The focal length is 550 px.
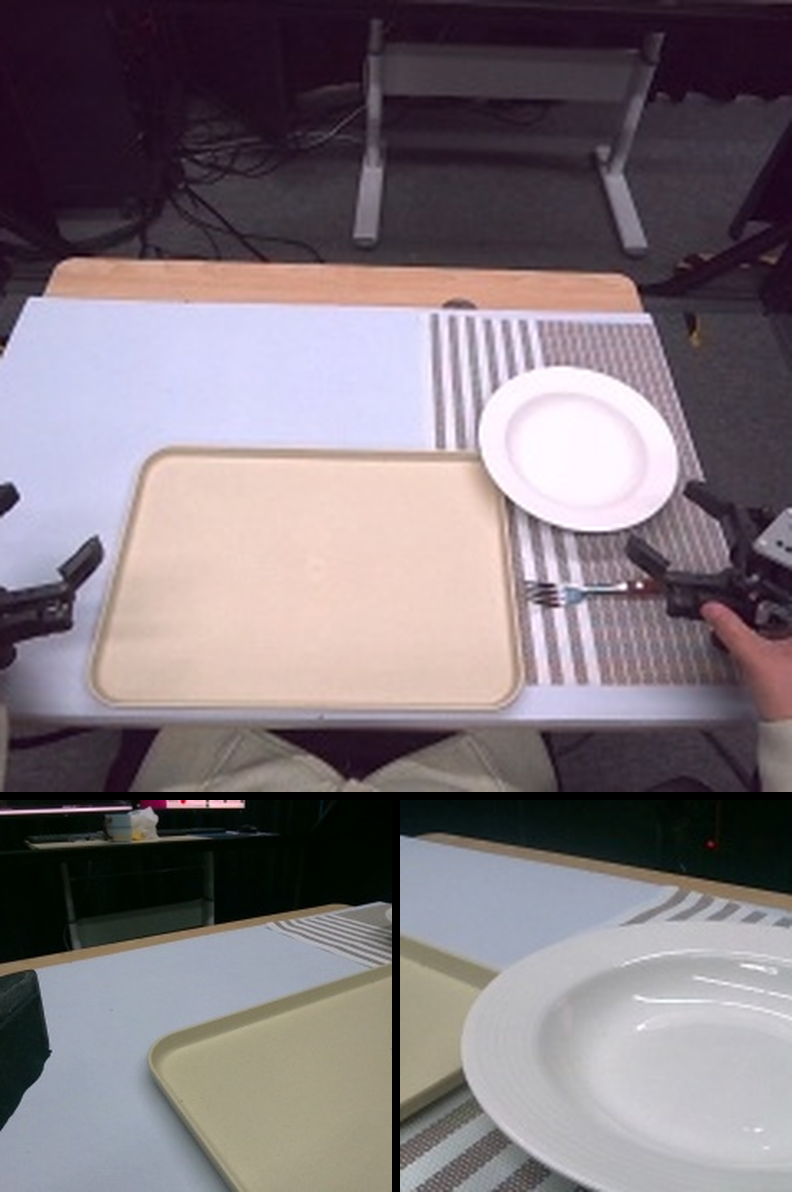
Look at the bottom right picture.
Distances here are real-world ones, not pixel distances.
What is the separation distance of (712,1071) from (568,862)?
45.9cm

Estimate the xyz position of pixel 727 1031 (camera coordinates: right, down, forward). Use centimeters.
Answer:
(6.4, 1.7, 27.1)

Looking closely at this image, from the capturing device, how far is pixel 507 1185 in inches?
7.69

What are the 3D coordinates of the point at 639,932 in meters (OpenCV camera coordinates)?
(0.024, -0.035, 0.306)

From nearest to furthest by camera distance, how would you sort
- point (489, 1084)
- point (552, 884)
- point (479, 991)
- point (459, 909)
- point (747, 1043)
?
1. point (489, 1084)
2. point (747, 1043)
3. point (479, 991)
4. point (459, 909)
5. point (552, 884)

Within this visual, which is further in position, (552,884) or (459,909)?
(552,884)

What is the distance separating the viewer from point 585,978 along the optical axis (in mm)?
275

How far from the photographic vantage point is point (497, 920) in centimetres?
42.9

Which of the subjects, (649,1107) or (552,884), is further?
(552,884)

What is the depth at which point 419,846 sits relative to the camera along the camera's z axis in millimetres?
658

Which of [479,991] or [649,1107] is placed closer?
[649,1107]

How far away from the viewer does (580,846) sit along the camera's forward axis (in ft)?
5.309

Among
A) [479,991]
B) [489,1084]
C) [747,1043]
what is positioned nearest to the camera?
[489,1084]

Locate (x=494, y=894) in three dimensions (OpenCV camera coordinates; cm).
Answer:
(-9.1, -9.1, 48.6)

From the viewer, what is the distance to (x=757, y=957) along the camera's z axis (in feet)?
0.931

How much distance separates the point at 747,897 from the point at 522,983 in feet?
0.993

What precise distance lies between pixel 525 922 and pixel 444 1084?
0.701ft

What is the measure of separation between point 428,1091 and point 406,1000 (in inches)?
4.05

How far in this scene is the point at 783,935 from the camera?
0.295m

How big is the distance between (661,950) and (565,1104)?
12.9cm

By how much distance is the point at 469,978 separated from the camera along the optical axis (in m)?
0.324

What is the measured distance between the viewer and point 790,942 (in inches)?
11.37

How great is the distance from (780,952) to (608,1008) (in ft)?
0.305
